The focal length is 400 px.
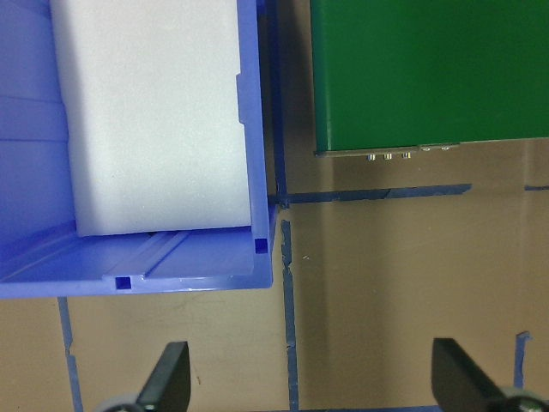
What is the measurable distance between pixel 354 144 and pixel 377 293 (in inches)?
6.81

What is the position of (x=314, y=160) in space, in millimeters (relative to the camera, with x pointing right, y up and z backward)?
(36, 45, -388)

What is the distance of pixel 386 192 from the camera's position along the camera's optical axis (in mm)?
391

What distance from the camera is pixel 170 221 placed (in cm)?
36.9

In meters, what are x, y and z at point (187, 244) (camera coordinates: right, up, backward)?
(-0.079, -0.033, -0.345)

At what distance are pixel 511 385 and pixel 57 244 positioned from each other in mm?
474

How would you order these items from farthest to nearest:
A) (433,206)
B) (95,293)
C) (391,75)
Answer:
(433,206) → (391,75) → (95,293)

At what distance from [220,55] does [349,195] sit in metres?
0.177

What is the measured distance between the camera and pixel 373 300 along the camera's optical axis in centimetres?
41.1

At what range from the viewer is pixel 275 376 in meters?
0.430

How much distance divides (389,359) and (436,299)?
82 millimetres

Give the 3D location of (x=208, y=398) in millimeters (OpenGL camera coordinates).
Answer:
(-77, -212, -438)

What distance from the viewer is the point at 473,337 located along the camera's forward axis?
1.356 feet

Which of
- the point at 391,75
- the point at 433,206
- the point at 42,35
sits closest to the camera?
the point at 391,75

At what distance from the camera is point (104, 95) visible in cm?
35.3

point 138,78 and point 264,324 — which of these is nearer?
point 138,78

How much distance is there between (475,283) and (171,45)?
1.215 feet

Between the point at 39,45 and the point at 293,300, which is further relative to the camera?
the point at 293,300

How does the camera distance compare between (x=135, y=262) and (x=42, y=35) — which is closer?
(x=135, y=262)

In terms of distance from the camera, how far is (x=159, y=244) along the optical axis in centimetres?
34.6

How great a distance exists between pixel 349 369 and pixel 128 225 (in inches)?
10.74

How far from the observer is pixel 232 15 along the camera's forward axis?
0.338 meters

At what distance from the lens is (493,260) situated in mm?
398
